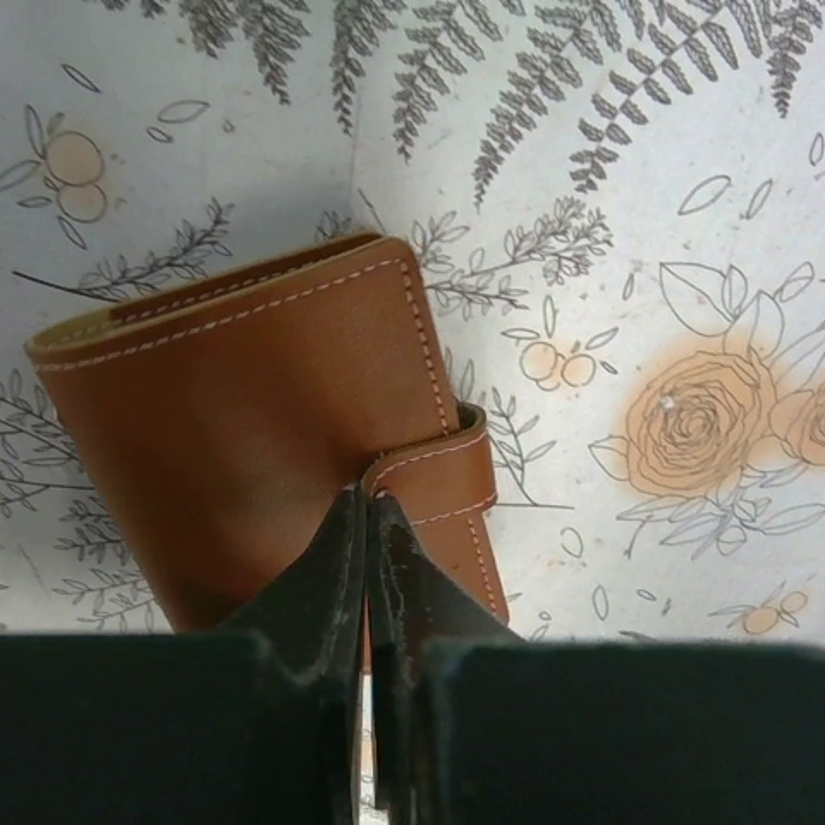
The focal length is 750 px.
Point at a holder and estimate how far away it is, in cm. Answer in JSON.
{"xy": [258, 415], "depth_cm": 14.5}
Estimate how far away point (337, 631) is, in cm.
8.1
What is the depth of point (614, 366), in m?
0.174
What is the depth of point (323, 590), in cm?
9.5
